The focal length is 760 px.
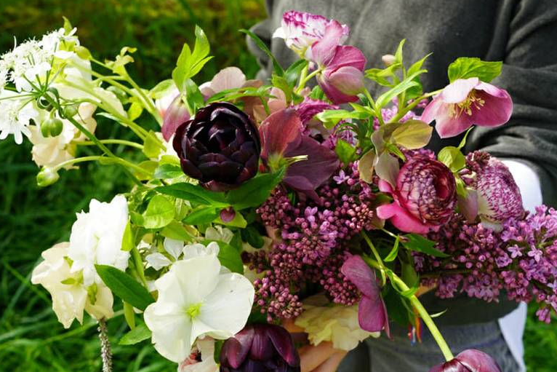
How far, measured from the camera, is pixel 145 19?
2508 mm

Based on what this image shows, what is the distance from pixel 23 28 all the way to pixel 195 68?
1917 millimetres

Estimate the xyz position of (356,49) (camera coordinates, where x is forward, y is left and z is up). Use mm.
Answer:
(644, -66, 115)

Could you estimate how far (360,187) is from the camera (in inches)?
25.1

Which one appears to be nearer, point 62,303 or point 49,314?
point 62,303

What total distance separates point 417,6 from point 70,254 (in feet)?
1.72

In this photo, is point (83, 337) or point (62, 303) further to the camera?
point (83, 337)

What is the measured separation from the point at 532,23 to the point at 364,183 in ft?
1.11

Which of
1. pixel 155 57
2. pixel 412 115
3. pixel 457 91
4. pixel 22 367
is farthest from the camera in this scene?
pixel 155 57

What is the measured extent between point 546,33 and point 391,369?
1.52 ft

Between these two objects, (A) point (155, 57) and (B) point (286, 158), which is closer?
(B) point (286, 158)

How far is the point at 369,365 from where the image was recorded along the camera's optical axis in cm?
114

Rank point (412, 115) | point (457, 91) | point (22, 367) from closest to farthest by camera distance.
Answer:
point (457, 91) < point (412, 115) < point (22, 367)

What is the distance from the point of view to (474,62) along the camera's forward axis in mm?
581

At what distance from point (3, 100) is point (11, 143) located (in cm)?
161

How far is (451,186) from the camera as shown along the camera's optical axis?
57 centimetres

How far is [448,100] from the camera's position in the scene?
0.56m

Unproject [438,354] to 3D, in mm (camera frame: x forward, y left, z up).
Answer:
(935, -197, -207)

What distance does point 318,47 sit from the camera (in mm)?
641

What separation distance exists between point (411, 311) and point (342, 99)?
19 centimetres

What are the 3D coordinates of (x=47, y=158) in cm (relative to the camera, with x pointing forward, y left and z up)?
(72, 22, 3)

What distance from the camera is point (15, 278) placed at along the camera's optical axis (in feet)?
6.57

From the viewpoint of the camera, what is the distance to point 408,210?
0.59 m
